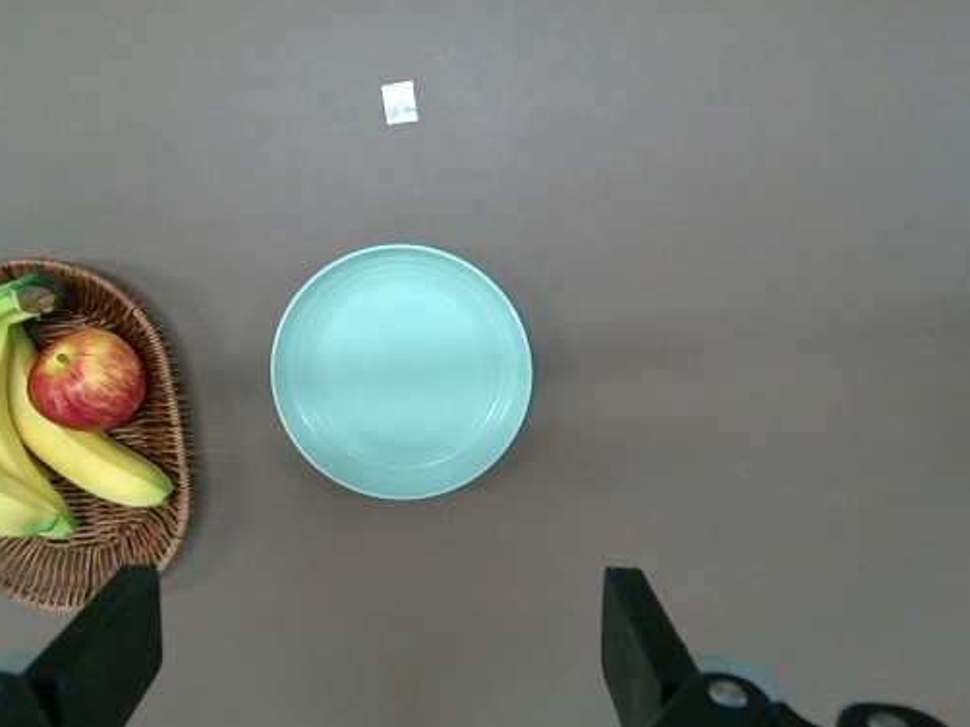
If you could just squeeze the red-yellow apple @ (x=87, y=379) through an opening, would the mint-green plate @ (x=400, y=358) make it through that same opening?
No
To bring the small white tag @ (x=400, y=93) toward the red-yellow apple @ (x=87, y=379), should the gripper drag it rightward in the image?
No
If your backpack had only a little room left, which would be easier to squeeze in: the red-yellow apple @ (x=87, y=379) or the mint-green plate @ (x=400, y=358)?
The red-yellow apple
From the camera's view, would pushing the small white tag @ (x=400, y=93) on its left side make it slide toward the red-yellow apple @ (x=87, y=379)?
No
